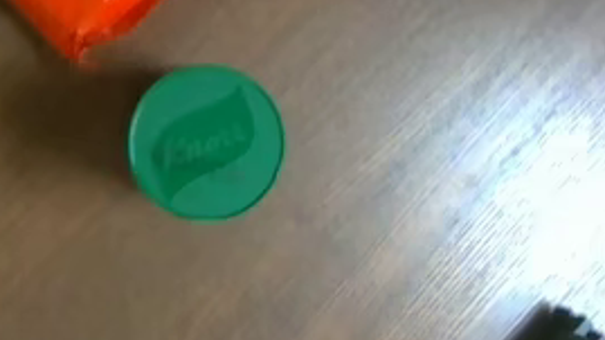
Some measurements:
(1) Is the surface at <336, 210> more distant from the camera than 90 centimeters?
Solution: nope
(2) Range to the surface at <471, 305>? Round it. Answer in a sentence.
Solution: The camera is 43 centimeters from the surface at <471, 305>.
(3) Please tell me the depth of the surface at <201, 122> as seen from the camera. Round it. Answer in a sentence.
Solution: It's about 30 centimeters away.
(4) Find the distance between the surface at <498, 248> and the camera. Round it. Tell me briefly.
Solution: 43 centimeters or so.
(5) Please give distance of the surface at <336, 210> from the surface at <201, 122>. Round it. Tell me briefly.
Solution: Best guess: 13 centimeters.
